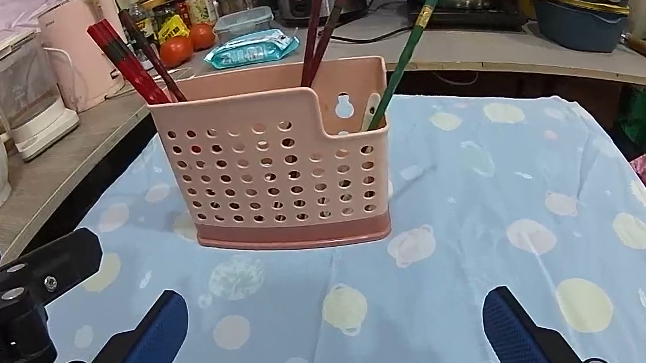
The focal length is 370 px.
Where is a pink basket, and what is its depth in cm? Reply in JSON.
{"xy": [272, 161], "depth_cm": 27.4}
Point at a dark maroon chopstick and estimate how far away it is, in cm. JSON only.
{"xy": [311, 33], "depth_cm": 26.1}
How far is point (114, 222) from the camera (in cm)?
37.5
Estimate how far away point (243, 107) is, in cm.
24.5
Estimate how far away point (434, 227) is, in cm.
31.9
